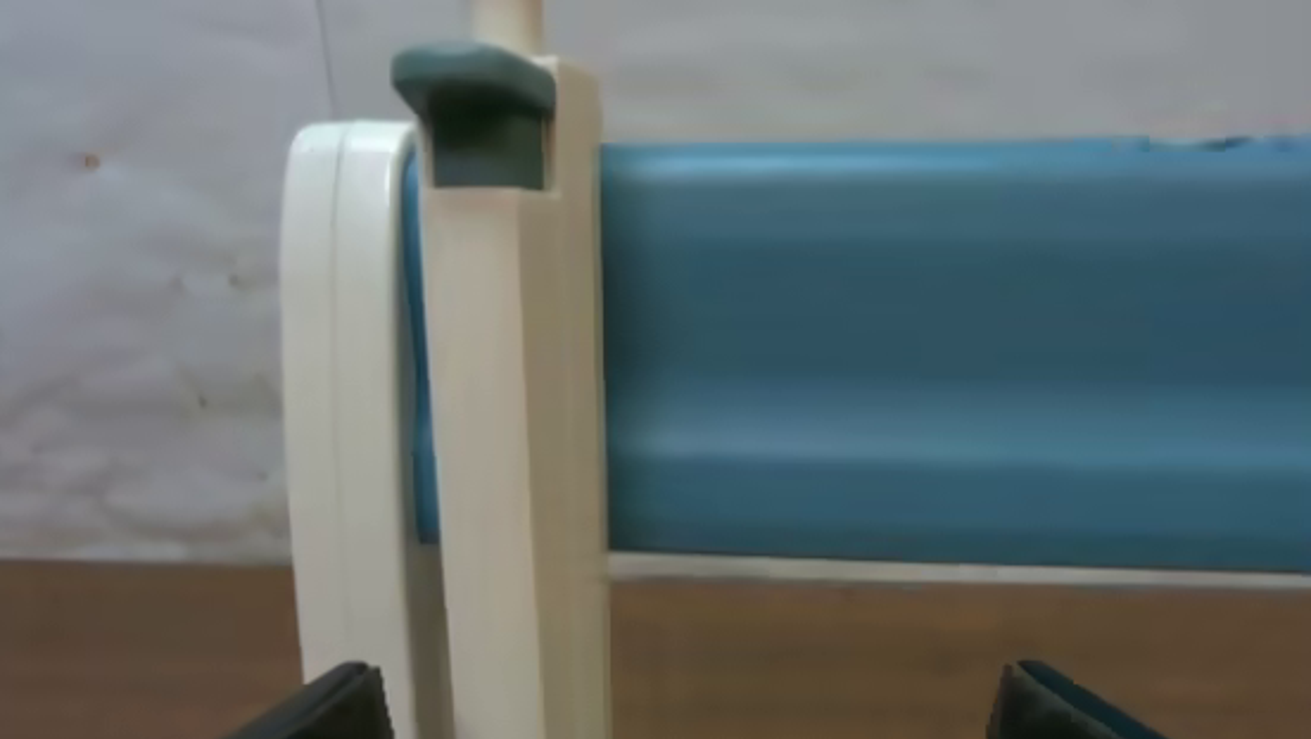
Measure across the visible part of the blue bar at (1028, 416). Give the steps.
Physical span ≈ 7.1 cm
Opposite edges: (1028, 143), (1028, 564)
Apparent span = 564 - 143 = 421 px
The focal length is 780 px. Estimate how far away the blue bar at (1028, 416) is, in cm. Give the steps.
Distance = focal length × physical span / apparent span = 780 × 7.1 / 421 = 13.2 cm
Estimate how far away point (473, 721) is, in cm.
13.1
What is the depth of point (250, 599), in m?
0.478
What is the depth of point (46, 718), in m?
0.392
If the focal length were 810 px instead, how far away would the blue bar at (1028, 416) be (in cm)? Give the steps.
Distance = focal length × physical span / apparent span = 810 × 7.1 / 421 = 13.7 cm
